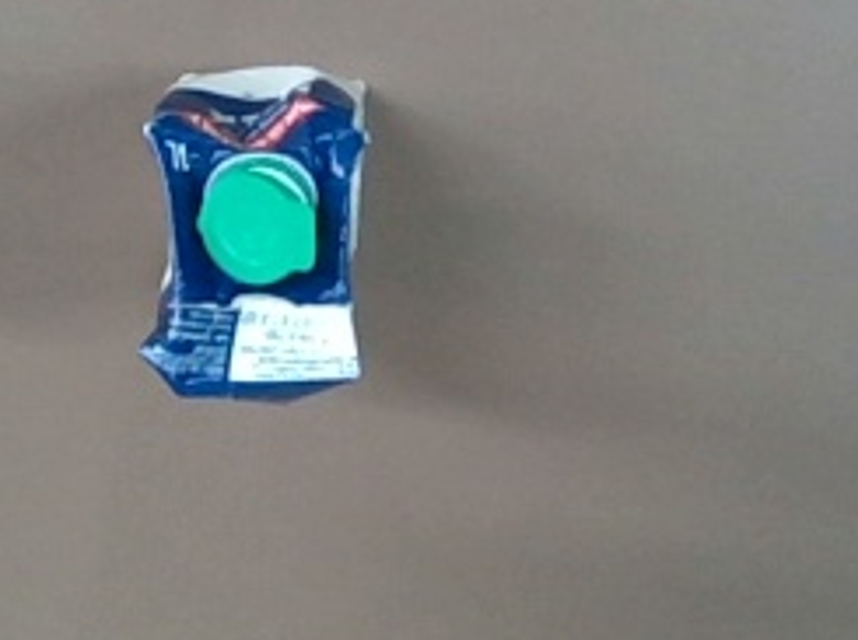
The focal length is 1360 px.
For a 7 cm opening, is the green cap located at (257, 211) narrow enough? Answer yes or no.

yes

